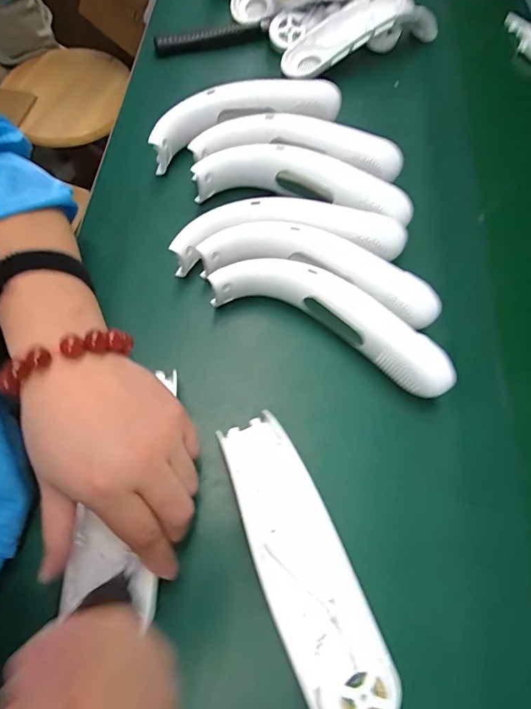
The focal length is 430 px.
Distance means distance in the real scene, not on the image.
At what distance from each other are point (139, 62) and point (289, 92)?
0.713ft

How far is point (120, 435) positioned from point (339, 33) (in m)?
0.508

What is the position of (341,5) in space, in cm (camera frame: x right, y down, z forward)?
(8.8, -40.7, 49.7)

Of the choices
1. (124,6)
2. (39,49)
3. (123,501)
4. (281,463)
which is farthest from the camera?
(39,49)

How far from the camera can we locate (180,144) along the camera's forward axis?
16.98 inches

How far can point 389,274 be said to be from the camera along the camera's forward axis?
347 mm

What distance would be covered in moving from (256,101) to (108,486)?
38.5 cm

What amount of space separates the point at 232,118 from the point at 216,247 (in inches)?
6.10

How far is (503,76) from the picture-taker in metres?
0.560

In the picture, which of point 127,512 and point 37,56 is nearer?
point 127,512

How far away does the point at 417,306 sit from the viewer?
1.124ft

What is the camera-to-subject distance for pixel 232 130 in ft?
1.365

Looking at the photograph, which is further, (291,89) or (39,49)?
(39,49)

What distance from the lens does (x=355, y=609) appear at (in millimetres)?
267

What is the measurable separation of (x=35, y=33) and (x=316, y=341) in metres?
1.028

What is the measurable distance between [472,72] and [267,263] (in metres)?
0.472

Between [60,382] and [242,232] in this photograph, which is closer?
[60,382]

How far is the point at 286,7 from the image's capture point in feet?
1.695

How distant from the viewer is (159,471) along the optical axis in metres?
0.243

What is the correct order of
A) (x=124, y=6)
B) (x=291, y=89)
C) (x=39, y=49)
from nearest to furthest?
(x=291, y=89) < (x=124, y=6) < (x=39, y=49)

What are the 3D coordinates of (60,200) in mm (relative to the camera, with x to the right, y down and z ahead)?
(-152, -114, 310)

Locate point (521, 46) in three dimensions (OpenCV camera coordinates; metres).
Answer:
(0.327, -0.396, 0.562)

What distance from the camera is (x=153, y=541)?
0.243 m
